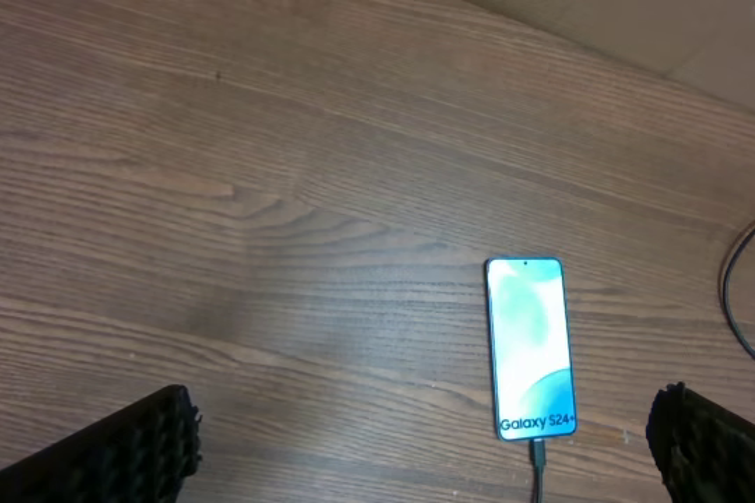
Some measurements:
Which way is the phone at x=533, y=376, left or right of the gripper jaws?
Right.
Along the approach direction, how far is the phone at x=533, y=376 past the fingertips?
About 24.0 cm.
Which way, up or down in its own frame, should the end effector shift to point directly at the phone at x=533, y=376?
Down.
